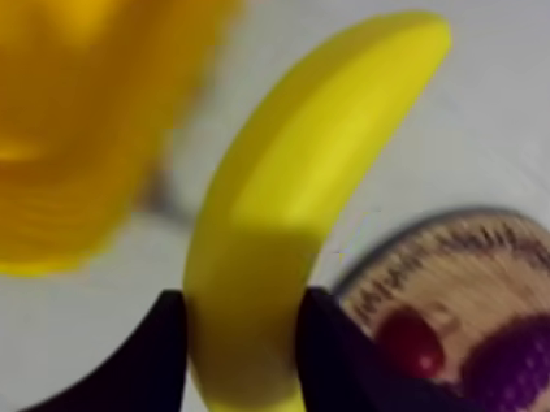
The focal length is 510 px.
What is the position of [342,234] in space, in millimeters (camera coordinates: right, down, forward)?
(49, 21, 365)

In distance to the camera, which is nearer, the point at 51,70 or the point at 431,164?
the point at 51,70

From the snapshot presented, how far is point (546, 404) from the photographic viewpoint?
1.418 ft

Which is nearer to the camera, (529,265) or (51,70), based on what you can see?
(51,70)

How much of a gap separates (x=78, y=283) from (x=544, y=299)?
38.8 cm

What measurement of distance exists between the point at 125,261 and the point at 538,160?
0.36m

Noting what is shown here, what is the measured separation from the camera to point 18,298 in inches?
12.50

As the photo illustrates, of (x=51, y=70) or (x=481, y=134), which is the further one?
(x=481, y=134)

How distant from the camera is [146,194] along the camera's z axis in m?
0.33

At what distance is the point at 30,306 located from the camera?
320mm

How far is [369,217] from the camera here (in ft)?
1.22

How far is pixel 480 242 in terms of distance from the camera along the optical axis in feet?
1.26

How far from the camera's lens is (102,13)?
288 millimetres

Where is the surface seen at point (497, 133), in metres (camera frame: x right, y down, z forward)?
(0.189, -0.061, 0.393)

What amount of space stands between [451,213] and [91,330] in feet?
0.94

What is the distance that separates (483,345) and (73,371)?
326 millimetres

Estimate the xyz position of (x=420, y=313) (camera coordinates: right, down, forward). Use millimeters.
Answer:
(113, 82, 371)

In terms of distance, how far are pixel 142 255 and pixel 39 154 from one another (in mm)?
100

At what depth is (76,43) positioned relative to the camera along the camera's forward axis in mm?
285

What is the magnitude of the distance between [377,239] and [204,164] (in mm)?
140

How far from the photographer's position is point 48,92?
0.28m
